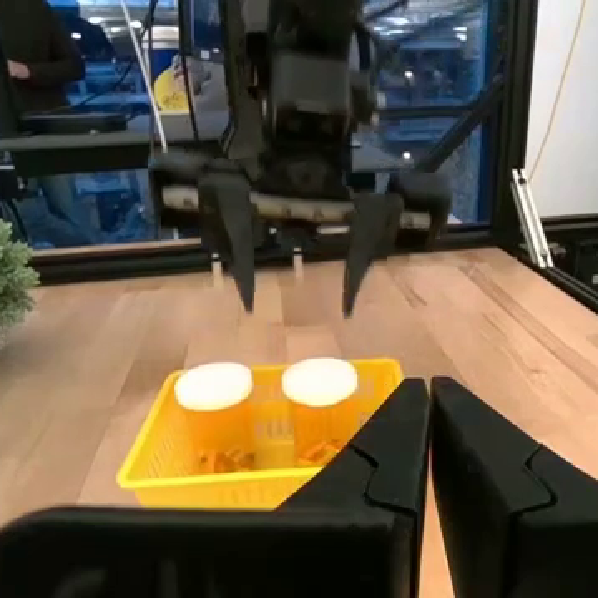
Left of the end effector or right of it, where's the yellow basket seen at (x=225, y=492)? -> My answer: left.
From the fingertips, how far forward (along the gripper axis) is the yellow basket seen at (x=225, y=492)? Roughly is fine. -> 12 centimeters.
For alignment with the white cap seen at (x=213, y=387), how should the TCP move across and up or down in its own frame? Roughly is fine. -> The alignment correction needed for the white cap seen at (x=213, y=387) in the gripper's frame is 11 centimeters left and 10 centimeters down.
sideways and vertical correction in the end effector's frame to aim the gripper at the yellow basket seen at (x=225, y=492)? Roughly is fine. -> The alignment correction needed for the yellow basket seen at (x=225, y=492) in the gripper's frame is 9 centimeters left and 12 centimeters down.
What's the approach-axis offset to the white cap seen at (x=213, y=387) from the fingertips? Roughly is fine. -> Approx. 18 centimeters.
